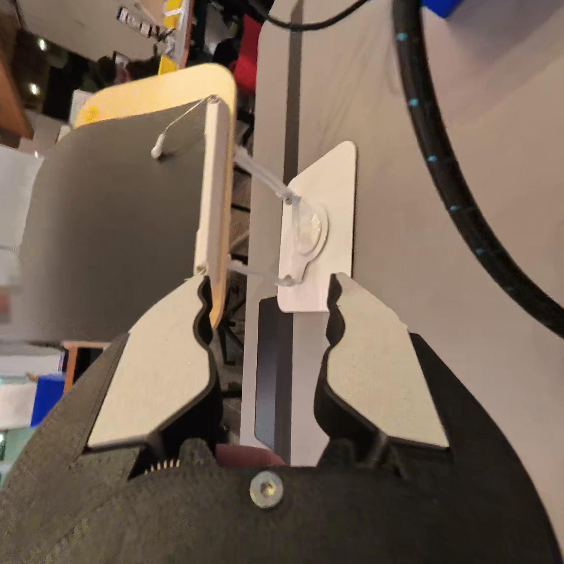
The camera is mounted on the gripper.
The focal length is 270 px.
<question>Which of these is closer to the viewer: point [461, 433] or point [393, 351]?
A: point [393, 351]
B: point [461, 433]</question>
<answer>B</answer>
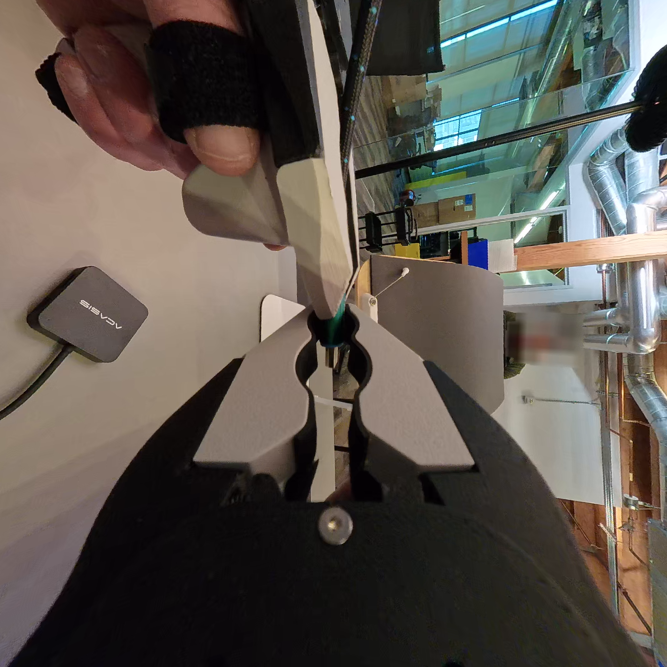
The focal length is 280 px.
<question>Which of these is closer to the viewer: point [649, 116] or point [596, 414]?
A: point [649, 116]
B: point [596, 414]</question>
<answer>A</answer>
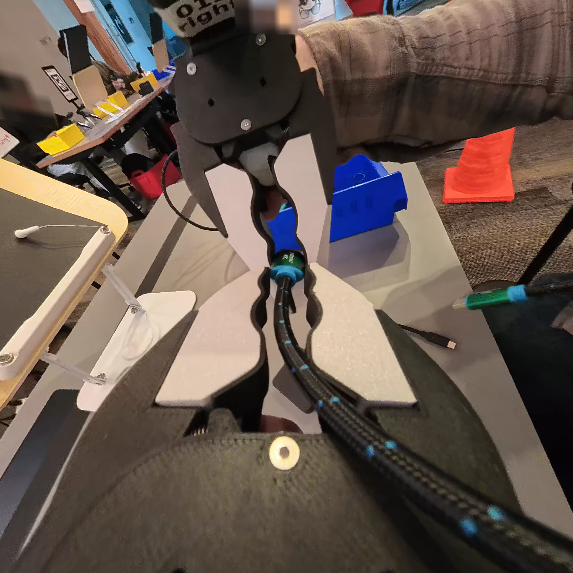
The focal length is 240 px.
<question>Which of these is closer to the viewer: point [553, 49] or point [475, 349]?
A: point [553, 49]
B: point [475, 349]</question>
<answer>A</answer>
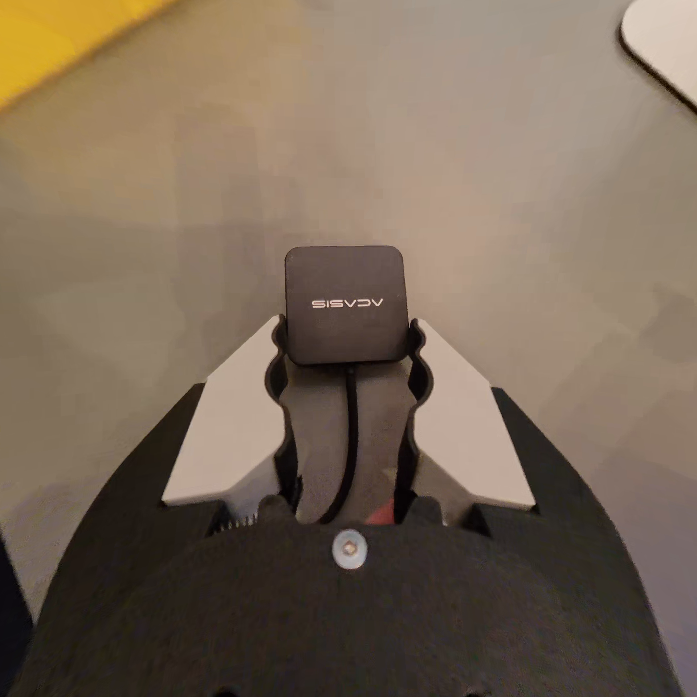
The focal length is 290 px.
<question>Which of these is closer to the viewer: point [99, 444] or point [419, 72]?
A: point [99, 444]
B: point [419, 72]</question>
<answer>A</answer>
